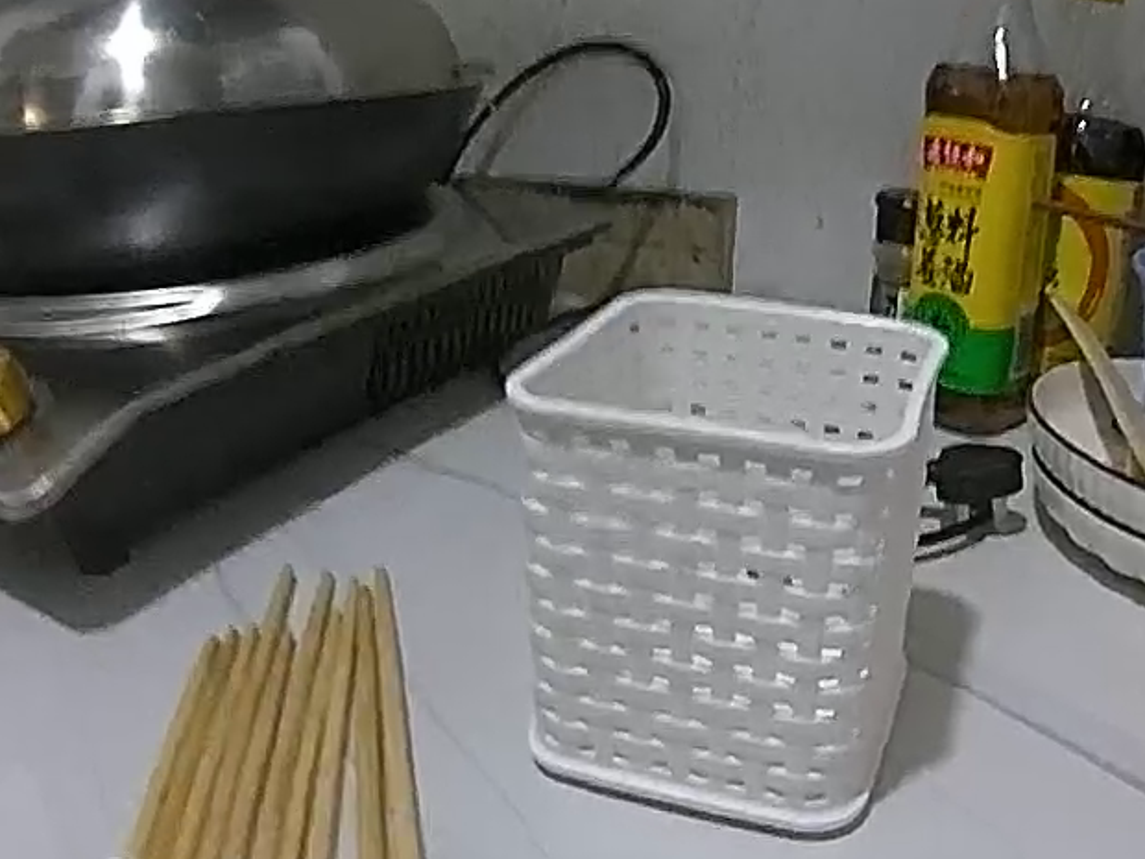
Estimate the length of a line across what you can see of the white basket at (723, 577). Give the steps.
Real span ≈ 15.9 cm
Edges: (713, 822), (728, 292)
Apparent span = sqrt((728 - 713)^2 + (822 - 292)^2) = 530 px
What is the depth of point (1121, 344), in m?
0.56
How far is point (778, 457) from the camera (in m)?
0.25
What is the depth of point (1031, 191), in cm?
49.8
